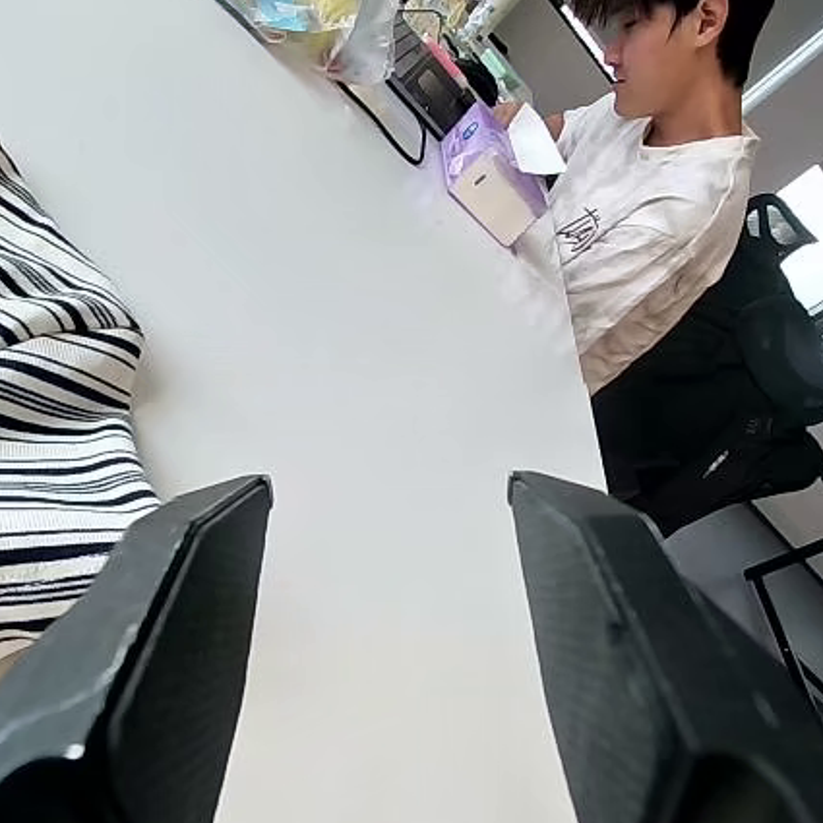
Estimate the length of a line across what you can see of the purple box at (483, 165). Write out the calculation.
Real span ≈ 14.5 cm
Edges: (451, 131), (535, 219)
Apparent span = sqrt((535 - 451)^2 + (219 - 131)^2) = 122 px
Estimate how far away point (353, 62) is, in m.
0.536
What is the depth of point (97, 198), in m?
0.247
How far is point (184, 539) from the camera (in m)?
0.073
